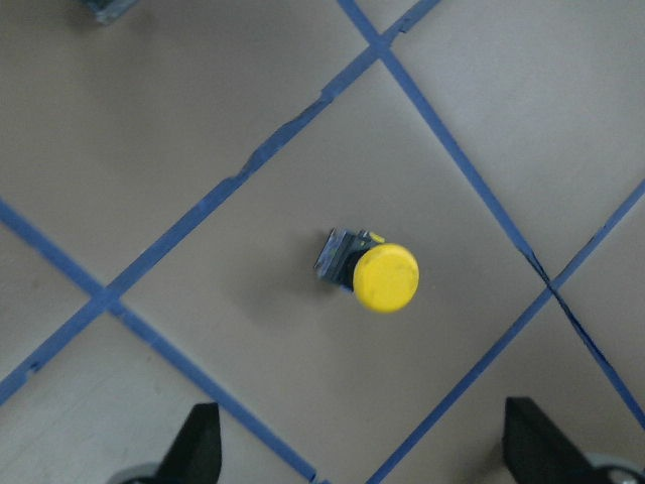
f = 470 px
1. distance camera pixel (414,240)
The camera is 33.8 cm from pixel (414,240).
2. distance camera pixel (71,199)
The camera is 26.4 cm from pixel (71,199).
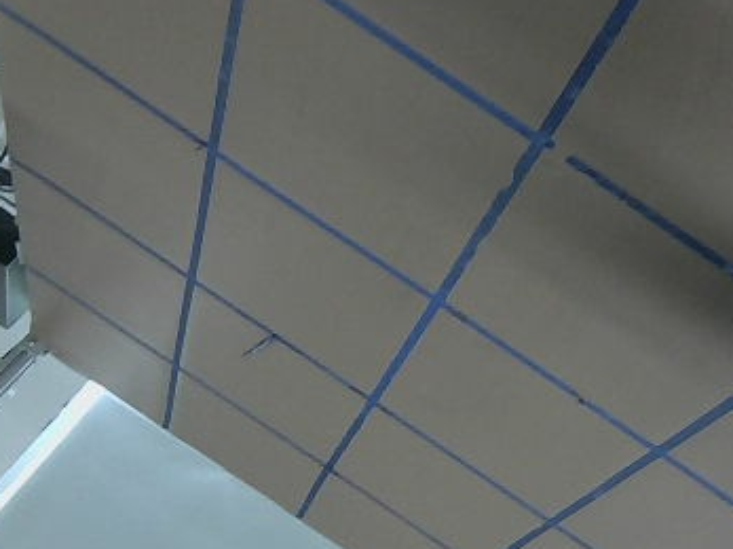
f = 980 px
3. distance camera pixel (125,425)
The camera is 262.1 cm from pixel (125,425).
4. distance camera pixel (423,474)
The camera is 113.5 cm from pixel (423,474).
